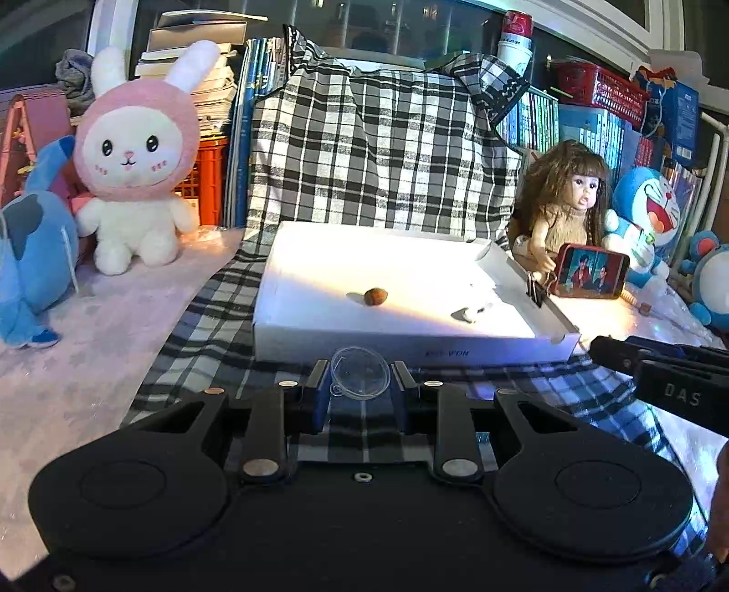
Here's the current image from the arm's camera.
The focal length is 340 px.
> Report the depth value at the brown nut. (Unit: centimetres) Return JSON.
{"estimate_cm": 33.1}
> How far is the bunny plush from me, looking through this camera (centimetres)? Return JSON.
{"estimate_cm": 28.9}
> Point to the black binder clip, then give the depth in centimetres. Return JSON.
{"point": [536, 292], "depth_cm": 35.5}
> Point to the white box. Return JSON.
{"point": [410, 351]}
